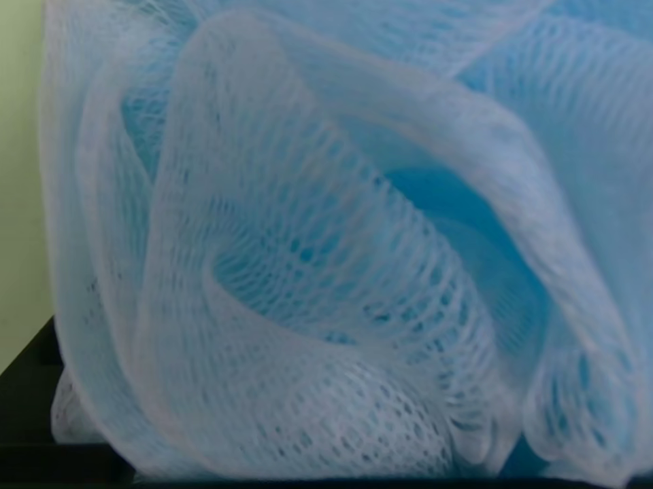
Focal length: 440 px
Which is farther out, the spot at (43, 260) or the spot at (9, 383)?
spot at (43, 260)
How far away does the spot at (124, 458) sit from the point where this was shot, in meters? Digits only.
0.059
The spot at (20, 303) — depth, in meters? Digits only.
0.116
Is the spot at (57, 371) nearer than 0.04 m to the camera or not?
nope
